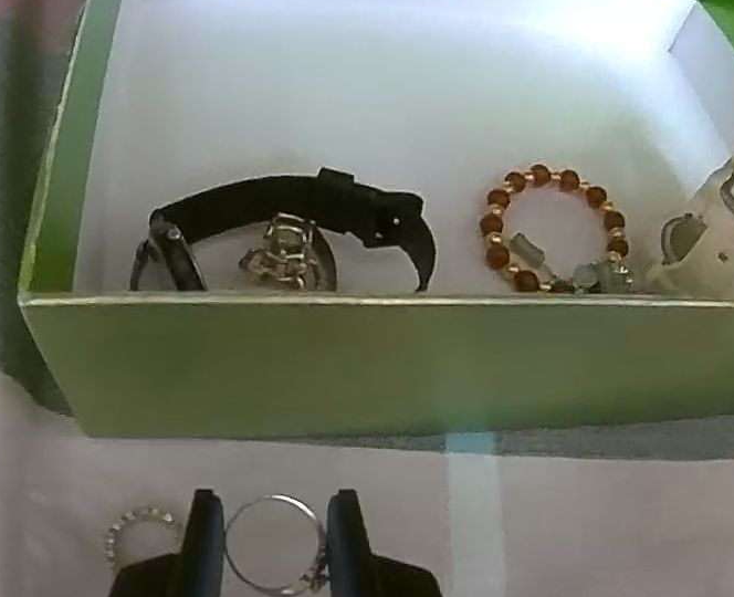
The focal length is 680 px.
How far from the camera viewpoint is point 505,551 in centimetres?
17.8

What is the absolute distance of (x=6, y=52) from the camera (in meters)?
0.229

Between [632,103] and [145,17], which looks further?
[632,103]

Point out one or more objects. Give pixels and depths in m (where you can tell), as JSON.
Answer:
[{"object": "black watch", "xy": [295, 228], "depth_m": 0.199}, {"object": "silver ring", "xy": [270, 559]}, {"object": "green box", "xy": [483, 360], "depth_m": 0.152}, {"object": "sparkly ring", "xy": [137, 529]}, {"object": "white watch", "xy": [732, 217], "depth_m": 0.189}, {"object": "amber bracelet", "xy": [549, 239]}]

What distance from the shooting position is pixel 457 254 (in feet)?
0.743

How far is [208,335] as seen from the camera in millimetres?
127

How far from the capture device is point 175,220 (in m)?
0.187

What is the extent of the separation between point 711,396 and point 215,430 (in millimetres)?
152

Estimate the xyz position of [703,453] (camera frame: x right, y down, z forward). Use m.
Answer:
(0.115, 0.050, 0.206)

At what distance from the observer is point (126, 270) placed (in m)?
0.199

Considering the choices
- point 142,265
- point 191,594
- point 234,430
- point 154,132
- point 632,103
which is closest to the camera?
point 191,594

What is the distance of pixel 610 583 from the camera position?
0.583 ft

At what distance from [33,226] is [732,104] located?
1.004 feet

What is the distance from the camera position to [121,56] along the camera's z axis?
0.224 meters

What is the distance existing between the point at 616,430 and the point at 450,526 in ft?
0.216

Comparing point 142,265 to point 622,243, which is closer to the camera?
point 142,265

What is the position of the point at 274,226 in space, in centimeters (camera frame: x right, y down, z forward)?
(-2.7, -2.1, 19.8)

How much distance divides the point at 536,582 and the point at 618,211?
0.140 meters
